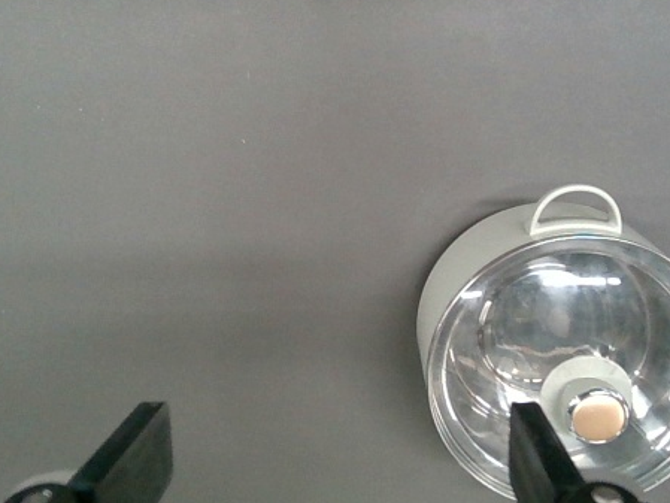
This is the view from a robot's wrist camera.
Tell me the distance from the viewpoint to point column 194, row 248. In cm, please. around 59.7 centimetres
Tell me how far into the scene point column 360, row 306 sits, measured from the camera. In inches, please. around 23.5 inches
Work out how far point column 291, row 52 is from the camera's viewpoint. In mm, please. around 534 millimetres
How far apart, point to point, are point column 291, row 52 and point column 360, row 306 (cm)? around 25.9 centimetres
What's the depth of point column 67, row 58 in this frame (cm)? around 55.6 centimetres
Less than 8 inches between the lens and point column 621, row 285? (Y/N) N
